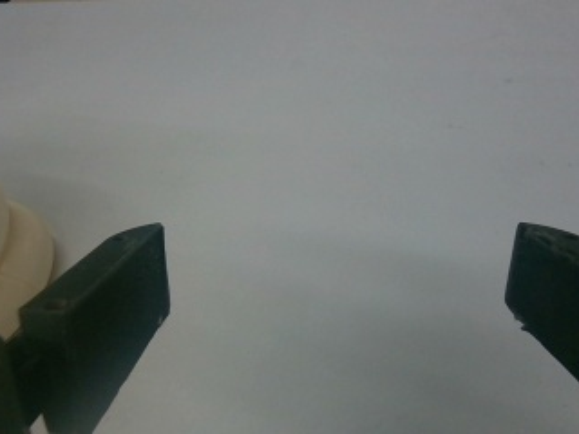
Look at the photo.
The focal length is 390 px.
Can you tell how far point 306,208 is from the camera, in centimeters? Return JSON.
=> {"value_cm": 21.2}
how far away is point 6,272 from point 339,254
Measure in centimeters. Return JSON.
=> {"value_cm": 16.1}
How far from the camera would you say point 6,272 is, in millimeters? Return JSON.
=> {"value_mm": 192}
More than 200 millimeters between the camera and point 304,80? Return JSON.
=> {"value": true}
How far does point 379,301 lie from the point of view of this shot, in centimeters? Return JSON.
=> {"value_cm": 17.1}
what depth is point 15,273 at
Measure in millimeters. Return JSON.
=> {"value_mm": 196}
